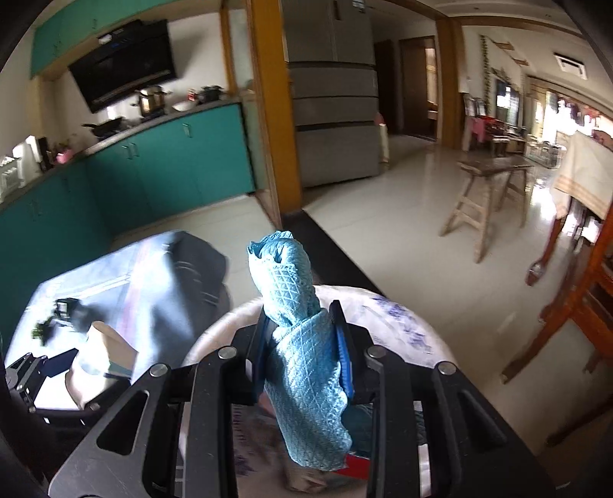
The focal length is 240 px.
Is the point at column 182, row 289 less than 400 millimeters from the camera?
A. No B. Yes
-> B
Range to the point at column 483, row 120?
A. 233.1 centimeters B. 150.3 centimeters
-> A
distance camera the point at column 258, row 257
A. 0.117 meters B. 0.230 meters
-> A
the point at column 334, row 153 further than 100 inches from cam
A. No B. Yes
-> A
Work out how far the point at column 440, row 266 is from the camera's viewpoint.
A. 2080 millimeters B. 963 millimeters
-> B
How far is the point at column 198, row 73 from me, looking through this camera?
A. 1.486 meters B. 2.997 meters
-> A
